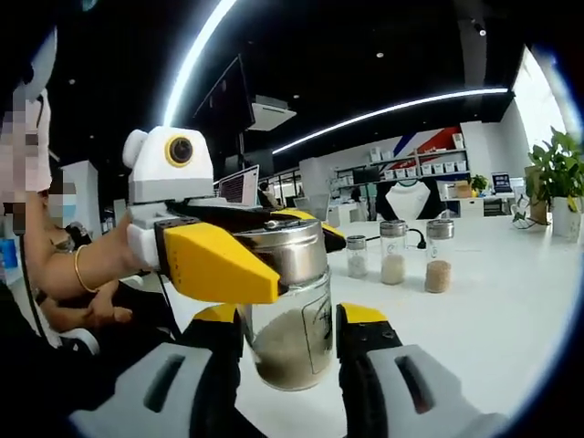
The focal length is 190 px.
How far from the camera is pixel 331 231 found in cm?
12.1

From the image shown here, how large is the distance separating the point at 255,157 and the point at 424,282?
2.087 m

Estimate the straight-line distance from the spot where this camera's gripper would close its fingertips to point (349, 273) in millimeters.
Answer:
315

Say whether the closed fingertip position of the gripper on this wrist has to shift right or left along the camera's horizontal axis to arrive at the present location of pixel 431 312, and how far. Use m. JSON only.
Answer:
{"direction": "right", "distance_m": 0.197}

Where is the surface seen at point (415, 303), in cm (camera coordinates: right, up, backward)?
(20.3, -13.7, -23.9)

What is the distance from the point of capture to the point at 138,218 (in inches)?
3.62

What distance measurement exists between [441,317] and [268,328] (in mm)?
263

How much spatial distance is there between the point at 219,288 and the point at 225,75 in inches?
36.68

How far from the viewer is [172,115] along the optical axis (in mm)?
2319

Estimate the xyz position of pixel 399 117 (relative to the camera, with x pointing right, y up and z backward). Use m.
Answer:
(2.744, 2.539, -3.768)

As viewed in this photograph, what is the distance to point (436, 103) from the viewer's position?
2.773 meters

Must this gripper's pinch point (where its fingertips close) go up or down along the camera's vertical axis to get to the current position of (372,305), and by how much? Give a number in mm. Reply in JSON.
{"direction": "down", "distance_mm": 88}

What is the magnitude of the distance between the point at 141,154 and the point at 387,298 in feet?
1.238

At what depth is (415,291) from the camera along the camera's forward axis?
0.893 feet

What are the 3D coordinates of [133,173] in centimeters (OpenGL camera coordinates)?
(-11.8, 3.4, -10.7)

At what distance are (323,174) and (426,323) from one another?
571.6 cm

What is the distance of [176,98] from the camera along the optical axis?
1.927 meters

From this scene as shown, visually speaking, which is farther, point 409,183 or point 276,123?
point 276,123

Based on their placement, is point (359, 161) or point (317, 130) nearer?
point (317, 130)

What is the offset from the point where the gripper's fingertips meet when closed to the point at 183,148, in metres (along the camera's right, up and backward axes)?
(-0.096, 0.111, -0.002)

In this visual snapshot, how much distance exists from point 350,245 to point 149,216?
0.372 m

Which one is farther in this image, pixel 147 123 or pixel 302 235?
pixel 147 123

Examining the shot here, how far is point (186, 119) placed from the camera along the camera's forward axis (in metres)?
2.835

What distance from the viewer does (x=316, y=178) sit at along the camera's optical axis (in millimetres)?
5750

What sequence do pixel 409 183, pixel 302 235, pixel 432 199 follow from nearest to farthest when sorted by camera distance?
1. pixel 302 235
2. pixel 432 199
3. pixel 409 183

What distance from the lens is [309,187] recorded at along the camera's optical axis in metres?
5.815

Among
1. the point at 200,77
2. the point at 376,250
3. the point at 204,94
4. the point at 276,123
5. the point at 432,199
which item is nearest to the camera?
the point at 376,250
